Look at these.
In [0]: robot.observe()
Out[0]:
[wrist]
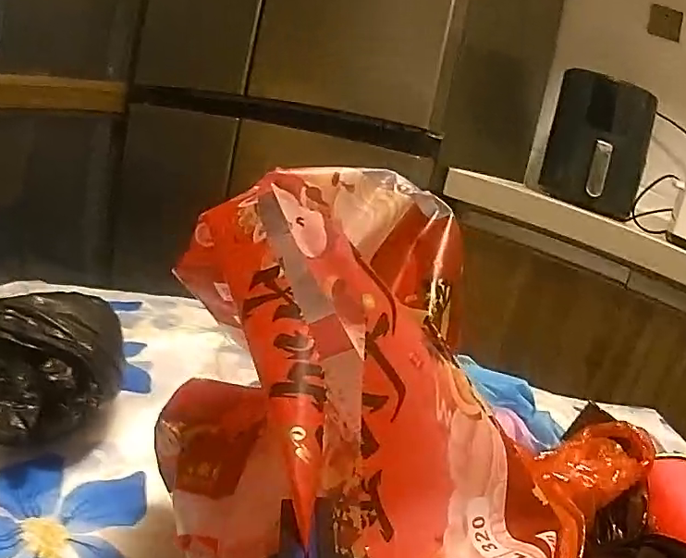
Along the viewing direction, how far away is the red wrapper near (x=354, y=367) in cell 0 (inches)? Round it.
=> About 5 inches.
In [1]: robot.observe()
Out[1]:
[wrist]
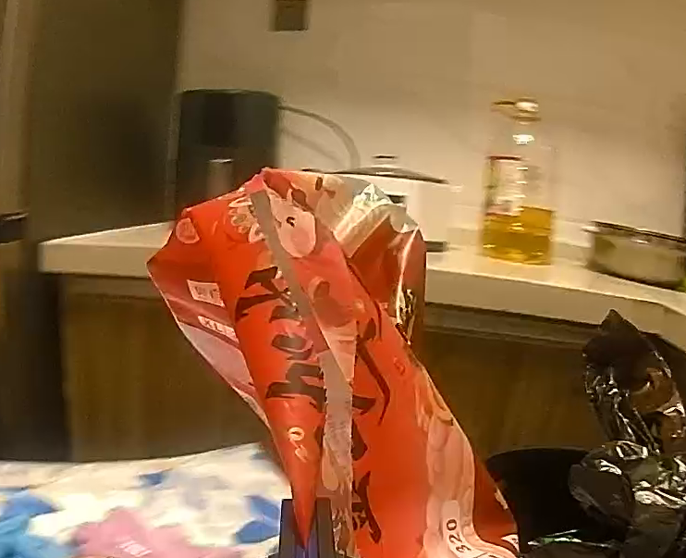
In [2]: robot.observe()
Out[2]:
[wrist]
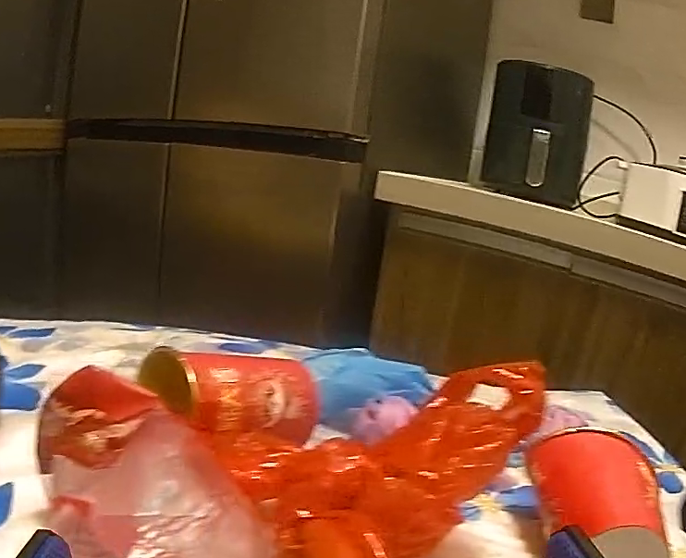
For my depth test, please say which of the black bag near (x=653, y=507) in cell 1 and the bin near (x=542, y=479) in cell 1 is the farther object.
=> The bin.
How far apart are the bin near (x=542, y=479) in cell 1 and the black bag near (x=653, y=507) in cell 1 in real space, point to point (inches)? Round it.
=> About 11 inches.
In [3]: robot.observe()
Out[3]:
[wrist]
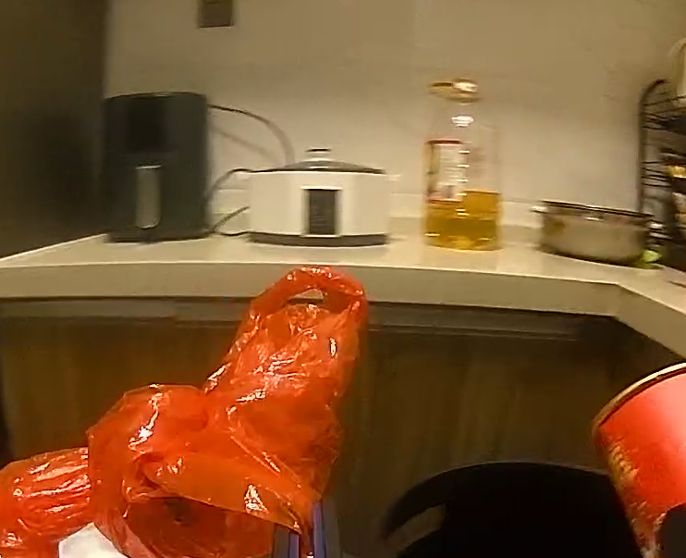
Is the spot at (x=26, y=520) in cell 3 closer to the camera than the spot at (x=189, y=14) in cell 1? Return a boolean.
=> True
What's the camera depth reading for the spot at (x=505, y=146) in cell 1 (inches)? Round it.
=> About 45 inches.
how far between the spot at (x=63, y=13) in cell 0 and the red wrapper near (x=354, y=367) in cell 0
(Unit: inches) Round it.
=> About 50 inches.
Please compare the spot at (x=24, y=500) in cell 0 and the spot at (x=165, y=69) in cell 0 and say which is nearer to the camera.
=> The spot at (x=24, y=500) in cell 0.
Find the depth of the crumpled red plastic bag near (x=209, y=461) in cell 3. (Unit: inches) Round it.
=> About 5 inches.
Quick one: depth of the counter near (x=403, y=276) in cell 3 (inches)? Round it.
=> About 30 inches.
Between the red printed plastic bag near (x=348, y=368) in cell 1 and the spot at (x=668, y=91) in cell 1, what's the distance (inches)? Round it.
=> About 60 inches.
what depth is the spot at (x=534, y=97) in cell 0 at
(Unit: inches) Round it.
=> About 52 inches.
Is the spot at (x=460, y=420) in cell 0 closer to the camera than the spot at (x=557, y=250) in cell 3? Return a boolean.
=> True
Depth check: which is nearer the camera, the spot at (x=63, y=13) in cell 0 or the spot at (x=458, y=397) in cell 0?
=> The spot at (x=458, y=397) in cell 0.
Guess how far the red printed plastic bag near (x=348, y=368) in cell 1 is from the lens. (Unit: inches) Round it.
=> About 5 inches.
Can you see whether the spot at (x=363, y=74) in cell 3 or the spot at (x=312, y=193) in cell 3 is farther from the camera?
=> The spot at (x=363, y=74) in cell 3.
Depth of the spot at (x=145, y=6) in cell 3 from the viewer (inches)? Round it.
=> About 49 inches.
